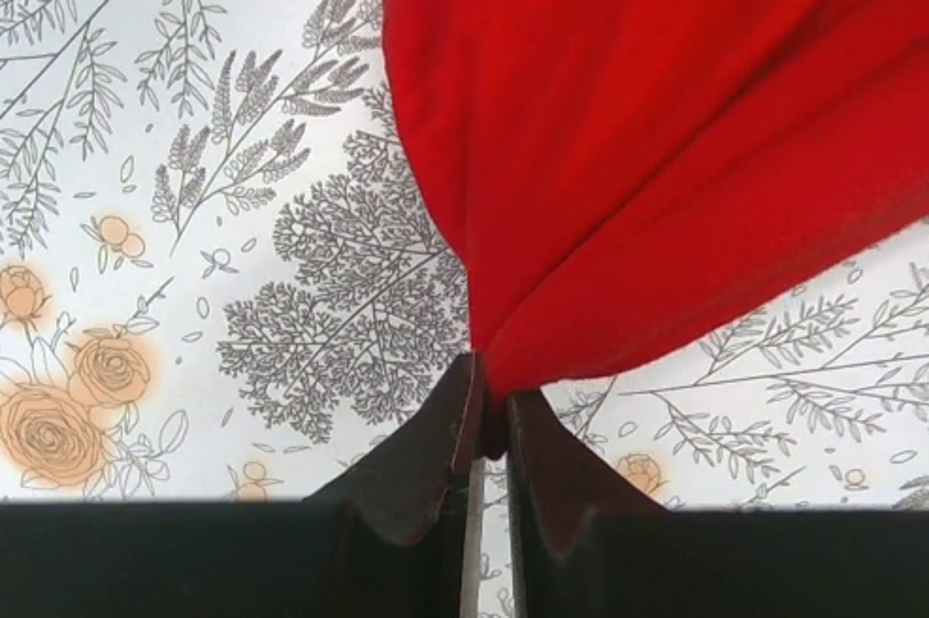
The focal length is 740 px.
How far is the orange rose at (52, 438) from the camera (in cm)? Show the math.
Physical span ≈ 4.0 cm
Edge pixels: (11, 397), (90, 475)
Span in the image = sqrt((90 - 11)^2 + (475 - 397)^2) = 111 px
Depth = focal length * physical span / span in the image = 740 * 4.0 / 111 = 26.7 cm
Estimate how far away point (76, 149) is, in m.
0.23
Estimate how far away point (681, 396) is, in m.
0.24
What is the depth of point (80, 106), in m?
0.23
